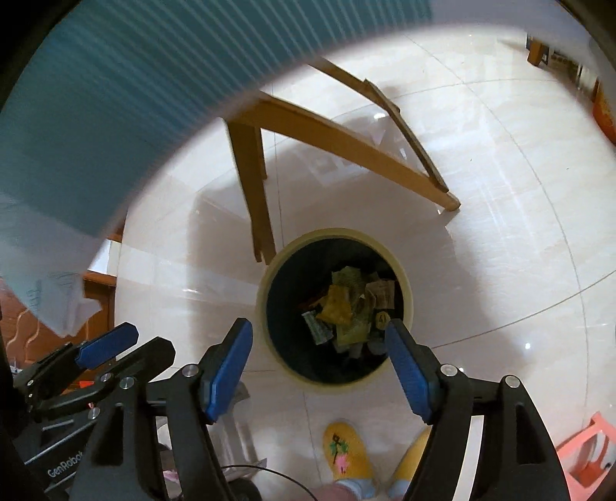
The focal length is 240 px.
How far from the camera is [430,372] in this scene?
0.071 metres

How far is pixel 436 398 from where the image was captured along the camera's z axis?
61 mm

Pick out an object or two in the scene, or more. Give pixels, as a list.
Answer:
- yellow snack bag (337, 306)
- green milk carton (380, 317)
- pink stool (589, 447)
- teal striped cloth (96, 112)

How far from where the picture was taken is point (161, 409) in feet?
0.184
